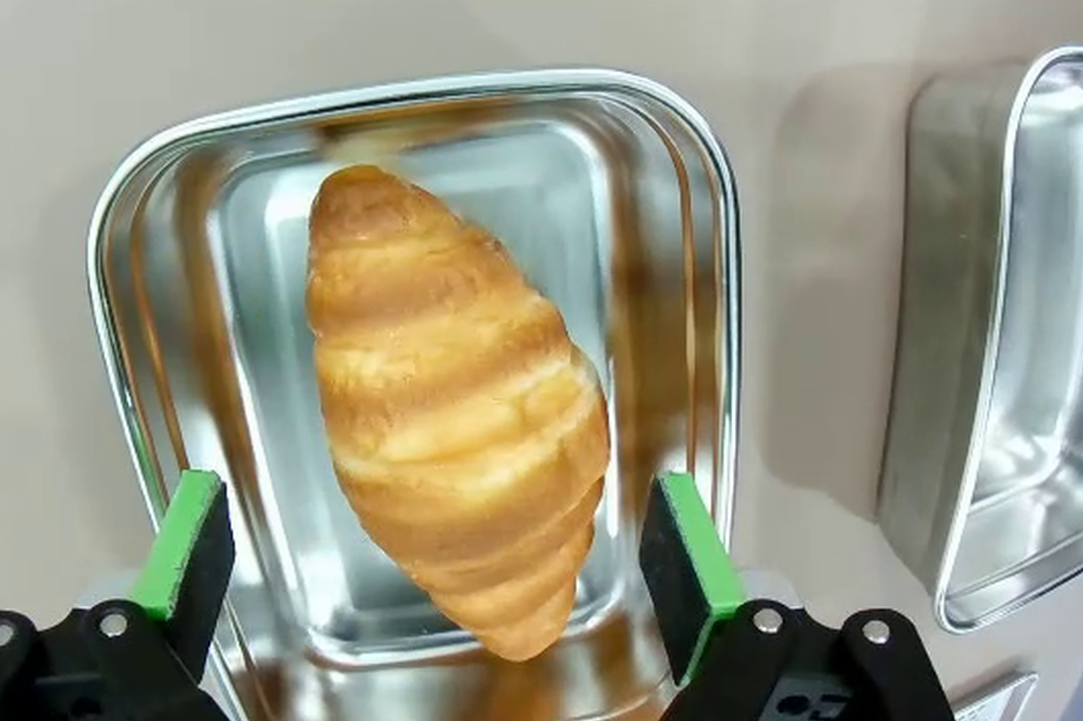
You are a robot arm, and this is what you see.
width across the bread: 6.3 cm
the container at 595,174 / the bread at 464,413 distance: 7.0 cm
